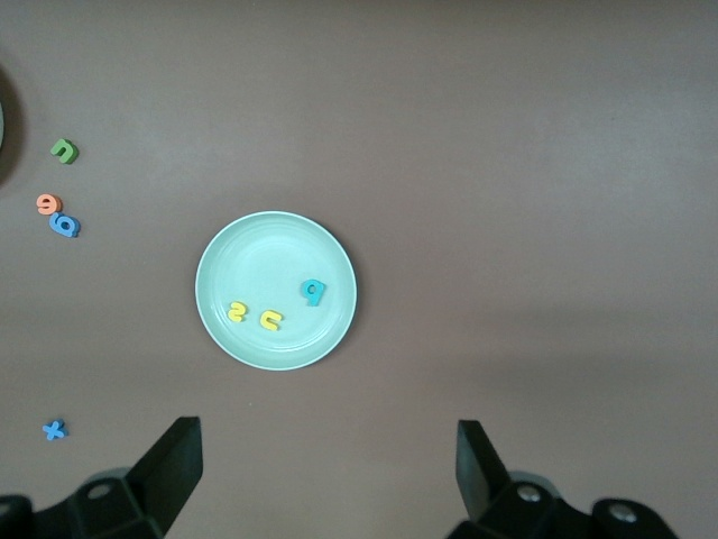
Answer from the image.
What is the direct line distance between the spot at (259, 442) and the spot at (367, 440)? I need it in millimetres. approx. 146 mm
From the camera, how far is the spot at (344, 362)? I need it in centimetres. approx. 56.6 cm
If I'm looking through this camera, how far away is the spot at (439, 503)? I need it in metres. approx. 0.589 m
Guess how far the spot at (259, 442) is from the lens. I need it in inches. approx. 23.0 in
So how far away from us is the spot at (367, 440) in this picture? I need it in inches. approx. 22.8 in
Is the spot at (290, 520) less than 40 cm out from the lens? nope
